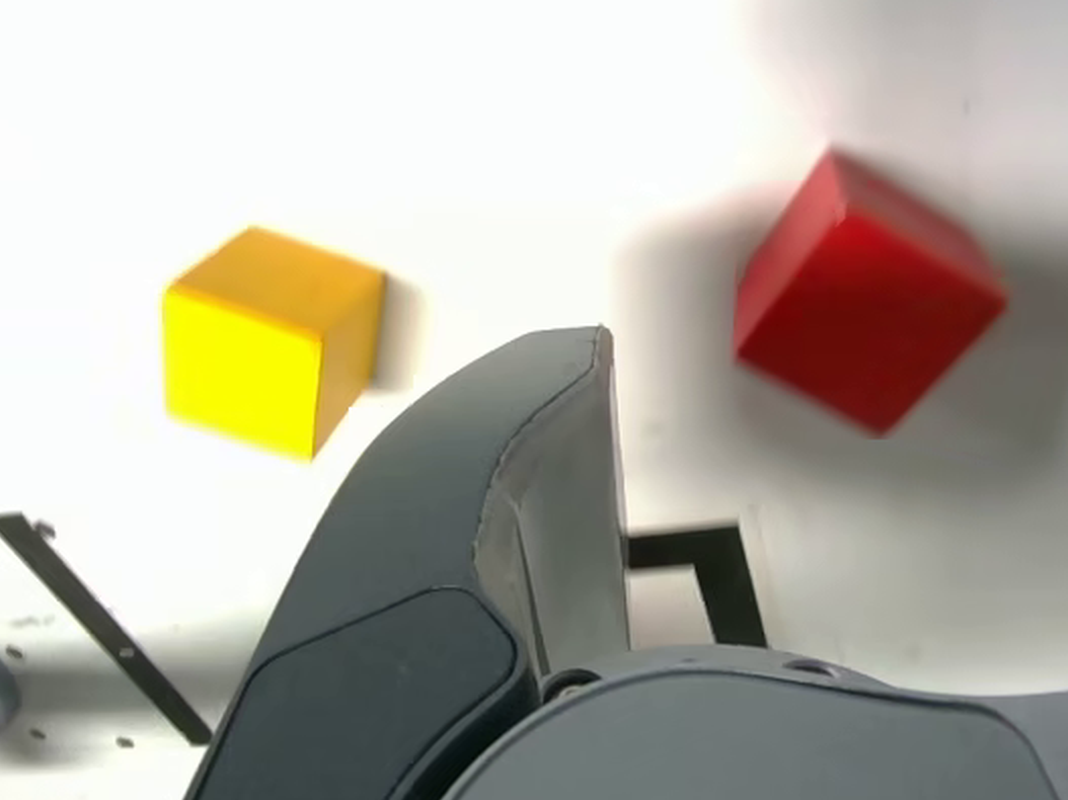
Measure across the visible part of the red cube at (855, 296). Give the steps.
Real size: about 5.1 cm
Opposite edges: (767, 237), (954, 362)
Apparent size = sqrt((954 - 767)^2 + (362 - 237)^2) = 225 px
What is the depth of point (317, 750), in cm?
6.5
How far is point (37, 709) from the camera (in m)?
0.387
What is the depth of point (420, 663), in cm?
7.0
